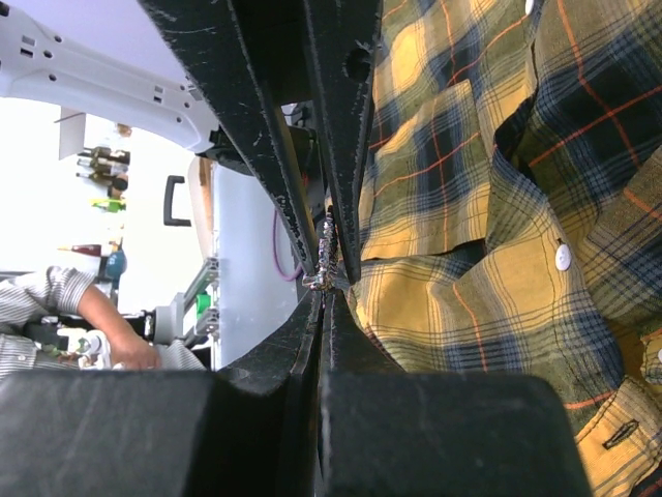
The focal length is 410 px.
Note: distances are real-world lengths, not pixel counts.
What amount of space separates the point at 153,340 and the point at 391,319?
96.2cm

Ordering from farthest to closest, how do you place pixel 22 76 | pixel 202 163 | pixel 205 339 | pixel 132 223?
pixel 132 223 → pixel 202 163 → pixel 205 339 → pixel 22 76

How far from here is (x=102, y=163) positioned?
8.405ft

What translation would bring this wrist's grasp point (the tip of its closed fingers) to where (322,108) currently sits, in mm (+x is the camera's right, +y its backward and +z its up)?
(0, 33, 58)

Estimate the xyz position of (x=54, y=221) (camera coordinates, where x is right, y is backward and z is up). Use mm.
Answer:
(-1672, -2364, 149)

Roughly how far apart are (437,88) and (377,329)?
21.4 centimetres

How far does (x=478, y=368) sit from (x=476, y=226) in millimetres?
91

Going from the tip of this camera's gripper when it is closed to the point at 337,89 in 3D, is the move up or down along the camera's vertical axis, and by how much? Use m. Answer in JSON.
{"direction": "up", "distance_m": 0.062}

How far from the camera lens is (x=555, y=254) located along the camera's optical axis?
19.5 centimetres

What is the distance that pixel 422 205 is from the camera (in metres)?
0.324

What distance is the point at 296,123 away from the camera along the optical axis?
1.893 ft

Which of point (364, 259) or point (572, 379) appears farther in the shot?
point (364, 259)

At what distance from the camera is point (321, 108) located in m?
0.117

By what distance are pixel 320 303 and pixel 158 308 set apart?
3.538ft

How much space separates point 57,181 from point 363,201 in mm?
2696

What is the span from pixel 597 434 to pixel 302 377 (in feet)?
0.556

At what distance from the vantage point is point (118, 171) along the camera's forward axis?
2.575 meters

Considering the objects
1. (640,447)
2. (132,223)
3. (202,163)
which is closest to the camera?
(640,447)

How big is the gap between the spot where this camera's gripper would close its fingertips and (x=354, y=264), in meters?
0.016

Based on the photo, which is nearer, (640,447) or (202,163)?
(640,447)

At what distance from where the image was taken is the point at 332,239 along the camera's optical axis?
0.477 ft

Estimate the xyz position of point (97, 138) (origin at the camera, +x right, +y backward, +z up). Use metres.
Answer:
(-1.546, -2.582, 0.692)

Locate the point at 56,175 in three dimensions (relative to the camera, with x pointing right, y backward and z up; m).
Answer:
(-1.714, -2.441, 0.430)

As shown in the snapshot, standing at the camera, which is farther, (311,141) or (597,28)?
(311,141)

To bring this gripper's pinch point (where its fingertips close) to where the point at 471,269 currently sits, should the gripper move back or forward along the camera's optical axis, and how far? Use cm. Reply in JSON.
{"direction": "forward", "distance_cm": 9.4}

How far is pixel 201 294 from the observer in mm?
997

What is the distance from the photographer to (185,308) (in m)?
1.101
